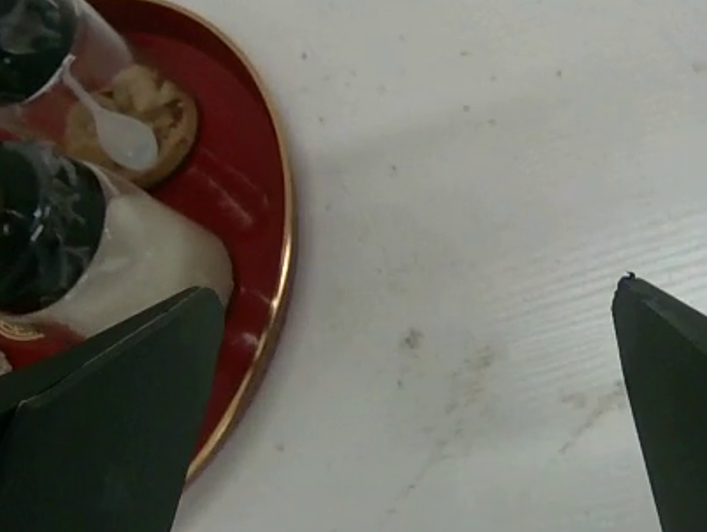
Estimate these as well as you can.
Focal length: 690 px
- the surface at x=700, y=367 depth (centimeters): 10
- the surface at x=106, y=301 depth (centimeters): 26
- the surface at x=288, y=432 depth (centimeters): 30
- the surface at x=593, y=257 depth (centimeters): 27
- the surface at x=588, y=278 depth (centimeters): 27
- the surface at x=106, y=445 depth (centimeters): 10
